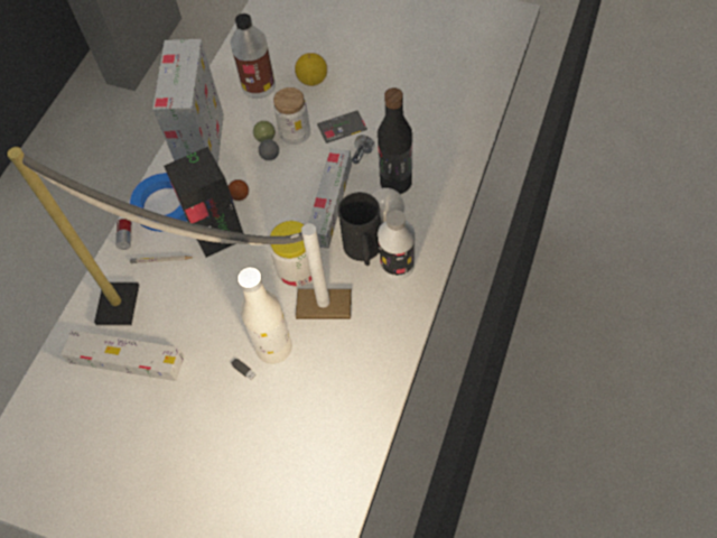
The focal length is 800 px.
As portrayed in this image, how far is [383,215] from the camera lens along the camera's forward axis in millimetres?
1373

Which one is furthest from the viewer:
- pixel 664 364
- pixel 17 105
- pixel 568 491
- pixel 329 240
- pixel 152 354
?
pixel 17 105

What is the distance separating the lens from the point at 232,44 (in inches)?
58.72

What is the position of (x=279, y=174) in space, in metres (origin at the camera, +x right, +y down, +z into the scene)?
(-0.146, -0.175, 1.493)

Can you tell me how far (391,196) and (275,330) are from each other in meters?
0.327

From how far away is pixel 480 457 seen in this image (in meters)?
2.042

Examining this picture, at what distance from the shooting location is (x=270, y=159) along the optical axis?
149.1 centimetres

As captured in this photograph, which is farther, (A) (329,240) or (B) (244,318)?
(A) (329,240)

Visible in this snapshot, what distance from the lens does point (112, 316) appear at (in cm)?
134.5

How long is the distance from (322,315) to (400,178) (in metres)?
0.285

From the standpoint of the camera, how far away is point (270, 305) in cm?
117.1

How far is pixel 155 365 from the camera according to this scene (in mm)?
1273

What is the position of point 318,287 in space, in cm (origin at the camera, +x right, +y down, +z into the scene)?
(-6.3, 2.9, 127.2)

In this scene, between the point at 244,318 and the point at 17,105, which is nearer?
the point at 244,318

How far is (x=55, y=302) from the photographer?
2344 millimetres

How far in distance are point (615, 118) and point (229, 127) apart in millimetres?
1494

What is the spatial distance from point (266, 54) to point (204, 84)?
0.156m

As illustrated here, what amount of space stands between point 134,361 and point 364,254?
401mm

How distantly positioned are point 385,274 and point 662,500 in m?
1.079

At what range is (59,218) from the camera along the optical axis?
113.1 centimetres

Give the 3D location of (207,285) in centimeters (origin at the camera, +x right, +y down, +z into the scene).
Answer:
(-25.8, 2.8, 138.2)

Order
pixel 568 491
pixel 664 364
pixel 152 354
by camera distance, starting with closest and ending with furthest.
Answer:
pixel 152 354 < pixel 568 491 < pixel 664 364
